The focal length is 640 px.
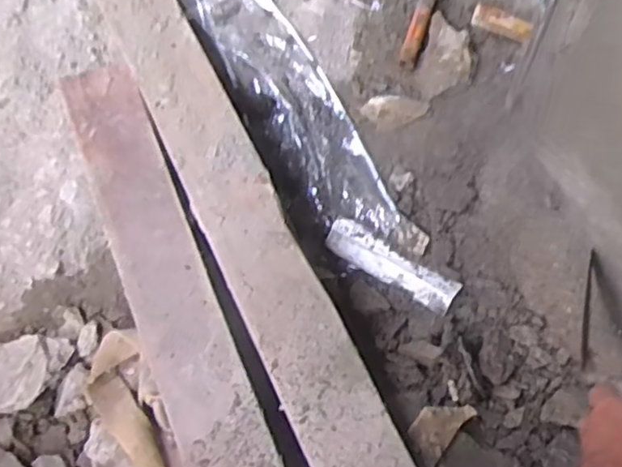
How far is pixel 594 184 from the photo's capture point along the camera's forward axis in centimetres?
63.4

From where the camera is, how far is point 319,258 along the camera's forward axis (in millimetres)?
990

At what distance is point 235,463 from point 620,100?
58.5cm

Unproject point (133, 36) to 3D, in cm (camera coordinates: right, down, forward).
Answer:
(-26.9, -29.9, 102.2)

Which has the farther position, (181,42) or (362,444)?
(181,42)

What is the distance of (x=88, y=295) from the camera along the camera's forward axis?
1034 millimetres

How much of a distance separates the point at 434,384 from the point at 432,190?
11.70 inches

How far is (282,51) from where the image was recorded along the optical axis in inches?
42.36

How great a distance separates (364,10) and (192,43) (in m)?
0.279

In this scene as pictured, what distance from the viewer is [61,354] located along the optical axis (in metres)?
0.991

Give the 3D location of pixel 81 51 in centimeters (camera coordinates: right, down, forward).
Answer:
(-39.4, -31.2, 116.1)

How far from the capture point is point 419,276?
910mm

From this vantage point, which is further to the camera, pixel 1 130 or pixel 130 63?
pixel 1 130

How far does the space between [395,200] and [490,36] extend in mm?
297

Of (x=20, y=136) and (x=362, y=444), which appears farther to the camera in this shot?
(x=20, y=136)

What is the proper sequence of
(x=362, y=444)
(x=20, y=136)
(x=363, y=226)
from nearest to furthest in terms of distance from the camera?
(x=362, y=444), (x=363, y=226), (x=20, y=136)

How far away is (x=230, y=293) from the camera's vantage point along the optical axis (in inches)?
33.84

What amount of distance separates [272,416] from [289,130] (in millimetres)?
469

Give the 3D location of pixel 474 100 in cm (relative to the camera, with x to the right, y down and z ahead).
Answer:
(24.9, -20.2, 97.5)

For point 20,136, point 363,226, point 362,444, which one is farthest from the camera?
point 20,136

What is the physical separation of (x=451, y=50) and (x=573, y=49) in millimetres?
417

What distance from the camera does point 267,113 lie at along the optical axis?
3.477ft

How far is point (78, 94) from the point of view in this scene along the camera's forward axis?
1020mm
